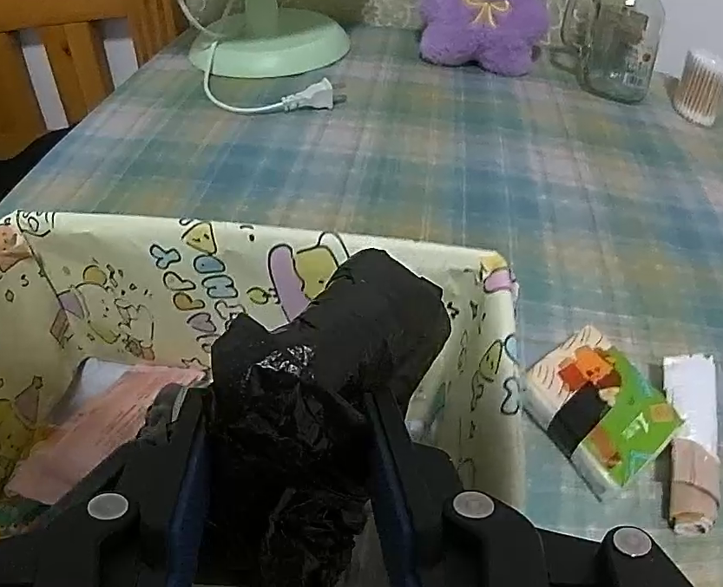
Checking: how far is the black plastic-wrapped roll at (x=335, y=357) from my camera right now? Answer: About 0.112 m
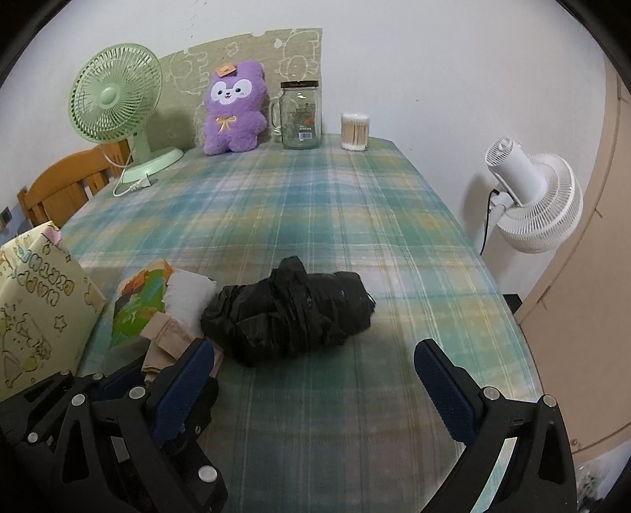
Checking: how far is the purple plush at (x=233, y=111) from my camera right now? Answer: About 0.382 m
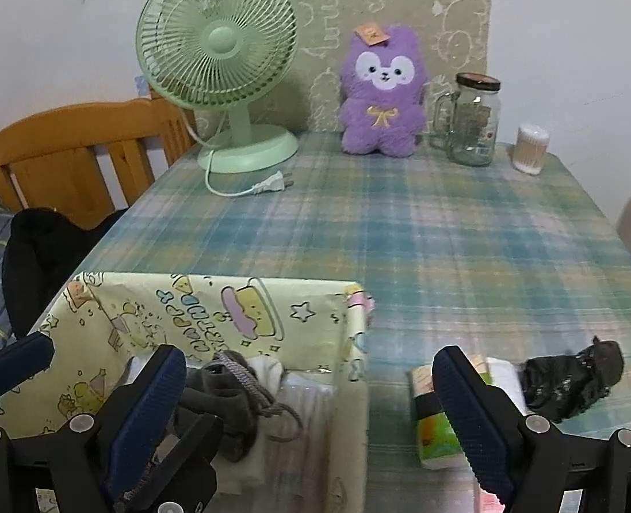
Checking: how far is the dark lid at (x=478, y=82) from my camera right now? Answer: About 0.428 m
